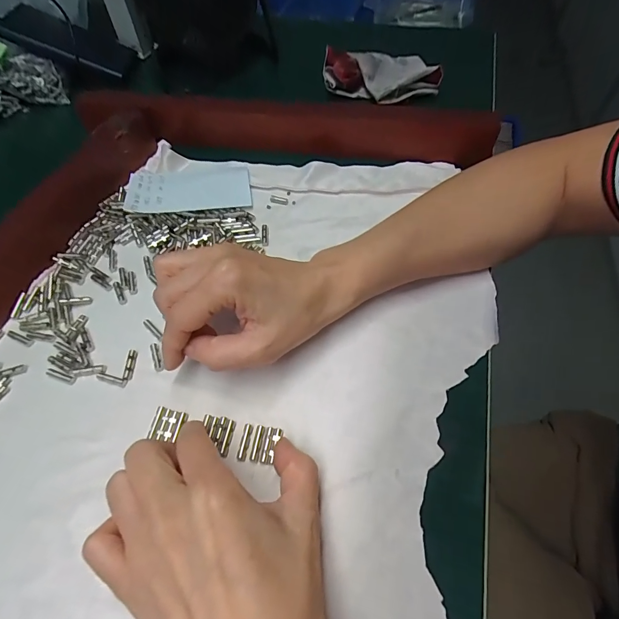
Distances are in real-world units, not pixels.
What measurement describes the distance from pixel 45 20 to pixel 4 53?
73 mm

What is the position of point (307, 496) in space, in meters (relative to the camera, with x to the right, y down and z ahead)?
(-0.001, 0.091, 0.180)

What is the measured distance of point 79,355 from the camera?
25.6 centimetres

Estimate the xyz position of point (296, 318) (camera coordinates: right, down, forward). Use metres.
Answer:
(-0.008, 0.005, 0.216)

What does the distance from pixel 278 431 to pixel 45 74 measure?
0.477 meters

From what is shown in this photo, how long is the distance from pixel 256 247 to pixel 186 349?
0.373 ft

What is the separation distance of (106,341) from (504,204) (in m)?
0.294

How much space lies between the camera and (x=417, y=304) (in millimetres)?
268

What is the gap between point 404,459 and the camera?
21.3cm

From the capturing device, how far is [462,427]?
221 mm

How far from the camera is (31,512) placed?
207 millimetres

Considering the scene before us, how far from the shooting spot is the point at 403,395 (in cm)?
23.3

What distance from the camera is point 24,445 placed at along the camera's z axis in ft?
0.746

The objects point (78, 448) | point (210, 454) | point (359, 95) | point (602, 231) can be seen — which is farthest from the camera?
point (359, 95)

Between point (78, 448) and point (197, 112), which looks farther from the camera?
point (197, 112)

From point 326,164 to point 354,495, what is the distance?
0.276 metres

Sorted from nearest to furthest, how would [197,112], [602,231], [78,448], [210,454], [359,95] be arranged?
[210,454], [78,448], [602,231], [197,112], [359,95]

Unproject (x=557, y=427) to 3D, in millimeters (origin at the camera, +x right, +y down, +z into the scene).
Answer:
(255, 121, 383)

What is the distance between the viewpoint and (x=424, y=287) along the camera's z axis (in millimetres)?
273

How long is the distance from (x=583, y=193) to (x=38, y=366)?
1.265 ft

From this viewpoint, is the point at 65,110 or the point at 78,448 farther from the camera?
the point at 65,110

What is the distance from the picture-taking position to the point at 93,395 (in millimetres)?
242
